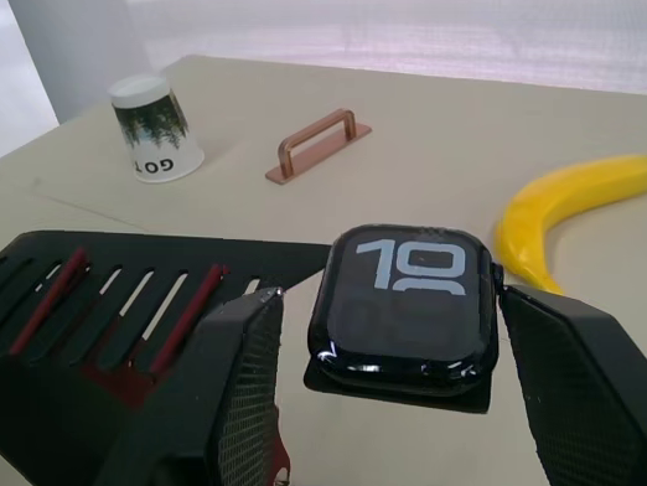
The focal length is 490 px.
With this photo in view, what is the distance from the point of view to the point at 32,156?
0.60 m

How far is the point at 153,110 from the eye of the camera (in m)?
0.48

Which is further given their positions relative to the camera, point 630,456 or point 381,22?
point 381,22

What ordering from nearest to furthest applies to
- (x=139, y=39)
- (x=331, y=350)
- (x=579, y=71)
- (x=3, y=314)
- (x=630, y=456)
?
(x=630, y=456) → (x=331, y=350) → (x=3, y=314) → (x=579, y=71) → (x=139, y=39)

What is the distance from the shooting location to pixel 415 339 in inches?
3.50

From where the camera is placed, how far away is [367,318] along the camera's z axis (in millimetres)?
94

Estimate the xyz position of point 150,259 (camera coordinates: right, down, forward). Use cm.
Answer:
(-5.0, 0.5, 14.5)

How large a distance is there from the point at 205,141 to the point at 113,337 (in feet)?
1.55

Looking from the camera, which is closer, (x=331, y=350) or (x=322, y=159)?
(x=331, y=350)

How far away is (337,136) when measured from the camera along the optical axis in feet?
1.76

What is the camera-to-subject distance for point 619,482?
6.1cm

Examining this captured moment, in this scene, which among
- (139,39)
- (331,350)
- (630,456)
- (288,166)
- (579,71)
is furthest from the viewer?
(139,39)

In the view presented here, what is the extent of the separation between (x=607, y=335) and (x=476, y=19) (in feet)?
2.31

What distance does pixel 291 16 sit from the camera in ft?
2.65

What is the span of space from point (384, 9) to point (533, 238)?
519mm

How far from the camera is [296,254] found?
0.13m

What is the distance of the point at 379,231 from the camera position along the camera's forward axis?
0.11 m

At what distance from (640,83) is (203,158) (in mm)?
562

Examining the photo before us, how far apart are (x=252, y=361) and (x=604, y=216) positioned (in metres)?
0.37

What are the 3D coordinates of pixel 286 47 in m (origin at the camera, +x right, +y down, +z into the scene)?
(-0.061, -0.329, 0.842)

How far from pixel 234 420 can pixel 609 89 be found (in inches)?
29.12

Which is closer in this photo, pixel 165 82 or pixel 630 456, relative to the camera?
pixel 630 456

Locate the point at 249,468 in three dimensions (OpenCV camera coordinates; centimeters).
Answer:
(-1.1, 3.3, 7.2)
